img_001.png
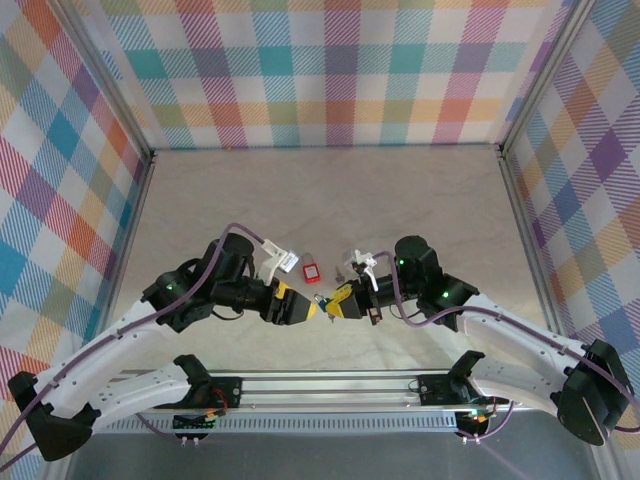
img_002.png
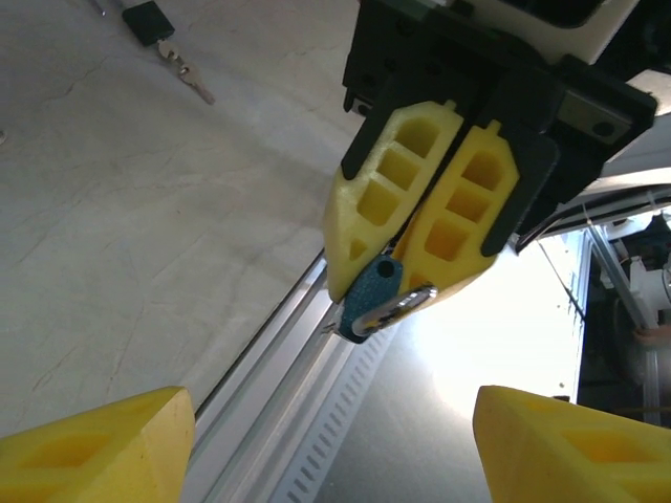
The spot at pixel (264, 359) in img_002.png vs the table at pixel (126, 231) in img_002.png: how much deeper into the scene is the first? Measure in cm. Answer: 5.1
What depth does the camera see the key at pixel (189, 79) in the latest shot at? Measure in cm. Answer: 36.9
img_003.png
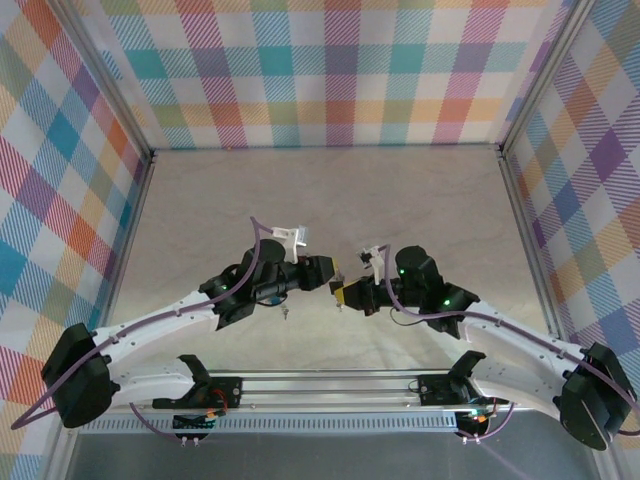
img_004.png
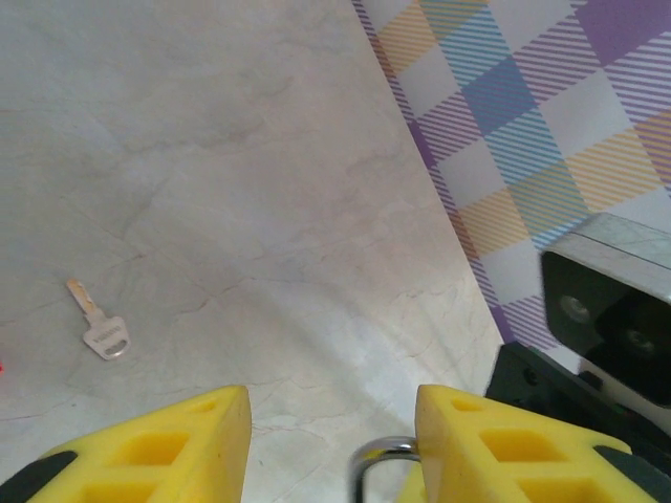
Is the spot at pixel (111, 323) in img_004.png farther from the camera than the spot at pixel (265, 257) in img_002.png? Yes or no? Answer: no
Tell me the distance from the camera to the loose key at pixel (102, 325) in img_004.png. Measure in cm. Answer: 24.2
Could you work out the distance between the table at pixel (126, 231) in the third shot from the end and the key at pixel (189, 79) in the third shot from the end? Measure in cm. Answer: 15.7
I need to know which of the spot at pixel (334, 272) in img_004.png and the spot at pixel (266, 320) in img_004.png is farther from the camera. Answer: spot at pixel (334, 272) in img_004.png
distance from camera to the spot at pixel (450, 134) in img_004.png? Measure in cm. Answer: 69.0
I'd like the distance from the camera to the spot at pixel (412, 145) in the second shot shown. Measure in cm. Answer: 12.9
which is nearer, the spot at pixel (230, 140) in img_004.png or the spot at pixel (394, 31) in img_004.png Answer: spot at pixel (230, 140) in img_004.png
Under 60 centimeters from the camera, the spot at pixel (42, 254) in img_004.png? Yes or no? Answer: yes
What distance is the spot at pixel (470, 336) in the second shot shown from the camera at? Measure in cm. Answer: 57.9
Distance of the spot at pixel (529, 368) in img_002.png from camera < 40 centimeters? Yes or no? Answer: no
